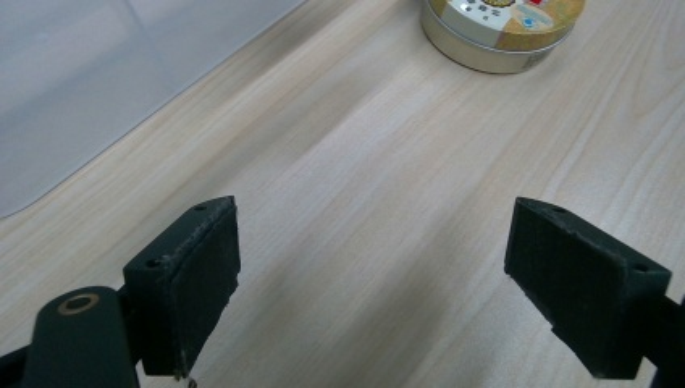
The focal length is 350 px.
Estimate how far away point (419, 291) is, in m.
0.126
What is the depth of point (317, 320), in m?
0.121
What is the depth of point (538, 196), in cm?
14.3
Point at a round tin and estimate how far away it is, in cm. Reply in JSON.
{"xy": [498, 36], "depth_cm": 14.6}
